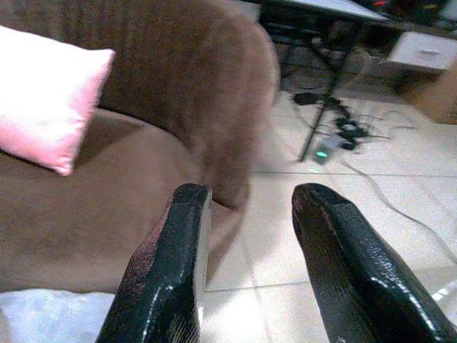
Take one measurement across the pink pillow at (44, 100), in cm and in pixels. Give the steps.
True size ≈ 25.3 cm
Opposite edges: (31, 161), (57, 41)
Size in the image = √((57 - 31)² + (161 - 41)²) = 123 px
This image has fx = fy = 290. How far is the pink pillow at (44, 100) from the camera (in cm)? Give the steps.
Depth = focal length × true size / size in the image = 290 × 25.3 / 123 = 59.7 cm
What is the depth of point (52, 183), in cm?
57.9
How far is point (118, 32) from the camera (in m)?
0.766
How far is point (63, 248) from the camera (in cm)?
50.6
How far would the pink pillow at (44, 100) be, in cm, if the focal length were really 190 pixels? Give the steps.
Depth = focal length × true size / size in the image = 190 × 25.3 / 123 = 39.1 cm
